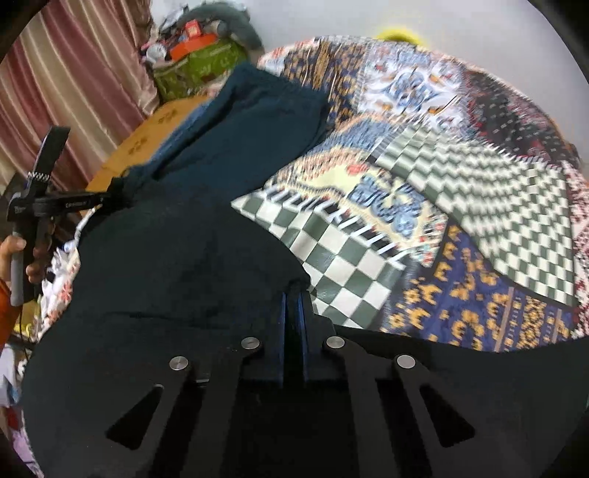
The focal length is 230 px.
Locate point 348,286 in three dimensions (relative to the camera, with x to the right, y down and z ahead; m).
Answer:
(0.038, 0.026, 0.136)

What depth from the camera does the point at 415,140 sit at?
0.199m

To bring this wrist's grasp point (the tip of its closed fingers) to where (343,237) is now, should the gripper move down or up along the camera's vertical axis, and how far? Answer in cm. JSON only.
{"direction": "up", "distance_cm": 4.1}

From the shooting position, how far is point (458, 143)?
21.4 centimetres

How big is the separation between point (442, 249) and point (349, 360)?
0.116 m

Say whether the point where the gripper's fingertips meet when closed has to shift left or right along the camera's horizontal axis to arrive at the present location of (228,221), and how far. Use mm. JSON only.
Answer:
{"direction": "left", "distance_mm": 46}

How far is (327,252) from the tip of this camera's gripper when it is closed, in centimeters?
4.2

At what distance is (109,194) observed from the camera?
236 millimetres

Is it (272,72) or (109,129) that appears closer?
(272,72)

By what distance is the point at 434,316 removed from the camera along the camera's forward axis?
0.120m

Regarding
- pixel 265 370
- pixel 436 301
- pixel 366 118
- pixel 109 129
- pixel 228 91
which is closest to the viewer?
pixel 265 370

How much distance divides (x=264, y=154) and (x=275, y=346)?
25.5 centimetres

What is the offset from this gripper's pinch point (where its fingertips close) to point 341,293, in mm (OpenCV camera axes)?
(32, -6, 6)

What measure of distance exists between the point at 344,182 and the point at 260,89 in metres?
0.263

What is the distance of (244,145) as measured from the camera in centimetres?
28.8

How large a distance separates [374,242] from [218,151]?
24.8 cm

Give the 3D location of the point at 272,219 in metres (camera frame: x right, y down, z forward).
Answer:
(-0.010, -0.017, 0.159)

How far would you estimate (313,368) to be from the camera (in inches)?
2.67

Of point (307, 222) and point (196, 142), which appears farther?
point (196, 142)

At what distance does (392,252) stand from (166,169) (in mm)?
316

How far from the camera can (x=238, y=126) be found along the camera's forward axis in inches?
11.67

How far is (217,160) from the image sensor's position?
0.285 m

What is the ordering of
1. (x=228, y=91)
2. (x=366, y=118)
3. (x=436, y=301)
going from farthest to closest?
(x=228, y=91), (x=366, y=118), (x=436, y=301)

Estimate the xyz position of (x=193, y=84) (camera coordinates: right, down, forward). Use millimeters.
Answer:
(-575, -978, 1057)

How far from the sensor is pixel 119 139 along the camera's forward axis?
110.0 centimetres

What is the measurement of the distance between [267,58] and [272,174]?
42.8 cm
